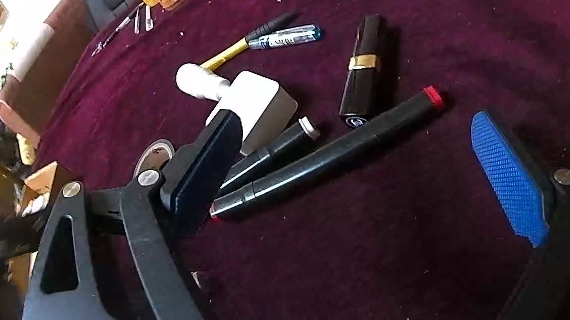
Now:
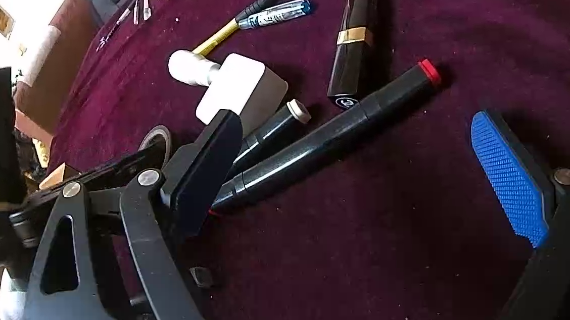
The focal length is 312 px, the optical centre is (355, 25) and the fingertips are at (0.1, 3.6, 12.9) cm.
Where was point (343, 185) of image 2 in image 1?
[350, 196]
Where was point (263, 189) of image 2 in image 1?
[272, 197]
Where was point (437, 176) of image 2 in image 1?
[438, 188]
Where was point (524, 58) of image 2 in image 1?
[518, 89]
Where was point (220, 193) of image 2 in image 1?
[227, 199]
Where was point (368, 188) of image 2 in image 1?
[373, 198]
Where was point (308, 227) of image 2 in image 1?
[314, 234]
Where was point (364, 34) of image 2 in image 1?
[374, 61]
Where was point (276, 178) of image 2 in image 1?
[286, 188]
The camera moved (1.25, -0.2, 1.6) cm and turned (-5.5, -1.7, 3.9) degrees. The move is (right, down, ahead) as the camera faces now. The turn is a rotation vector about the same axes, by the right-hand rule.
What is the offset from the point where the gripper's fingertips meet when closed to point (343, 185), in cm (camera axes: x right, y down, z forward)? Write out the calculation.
In image 1: (350, 196)
Lens distortion: too large to triangulate
Depth ~ 13.0 cm
Right of the camera ~ -0.5 cm
Down from the camera ~ 7.4 cm
From the fingertips = (right, down, depth) - fingertips = (-0.5, 7.4, 13.0) - (0.1, 3.6, 12.9) = (-0.6, 3.8, 0.1) cm
If I closed now, would that point be between the fingertips? no
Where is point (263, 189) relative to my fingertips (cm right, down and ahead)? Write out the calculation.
In image 1: (272, 197)
Lens distortion: large, but it has little effect on this depth
Corrected for the turn = (272, 197) rotated by (5.5, 1.7, -3.9) degrees = (296, 163)
Shift in x = 296 - 263 = 33 px
Pixels from centre = 296 - 355 = -59 px
Depth = (focal length * move right - pixels from centre * move ahead) / shift = (312 * 1.25 - (-59) * 1.6) / 33 = (390 - (-94.4)) / 33 = 484.4 / 33 = 14.7 cm
Right of the camera ~ -5.0 cm
Down from the camera ~ 8.8 cm
From the fingertips = (right, down, depth) - fingertips = (-5.0, 8.8, 14.7) - (0.1, 3.6, 12.9) = (-5.1, 5.2, 1.8) cm
If I closed now, would that point be between the fingertips? no
